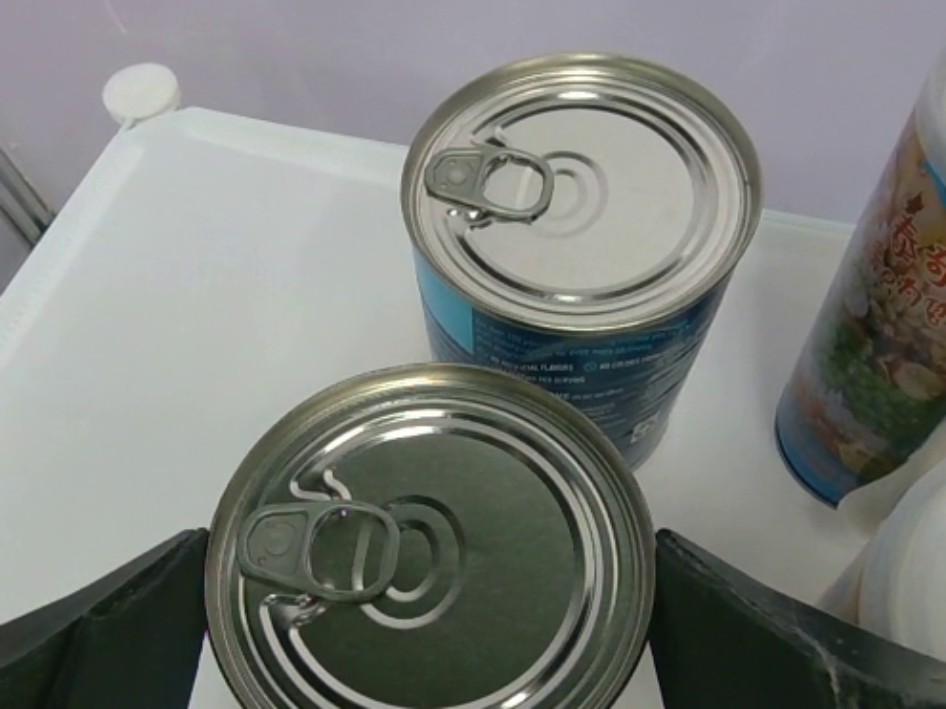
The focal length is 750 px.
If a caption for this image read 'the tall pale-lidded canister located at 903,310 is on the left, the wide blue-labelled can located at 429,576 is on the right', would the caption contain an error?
Yes
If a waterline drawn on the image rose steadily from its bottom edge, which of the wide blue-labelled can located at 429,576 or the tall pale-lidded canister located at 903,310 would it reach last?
The tall pale-lidded canister
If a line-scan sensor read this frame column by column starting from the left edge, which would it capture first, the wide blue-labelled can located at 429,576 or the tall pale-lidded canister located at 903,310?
The wide blue-labelled can
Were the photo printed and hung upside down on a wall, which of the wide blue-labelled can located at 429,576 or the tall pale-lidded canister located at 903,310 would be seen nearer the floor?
The tall pale-lidded canister
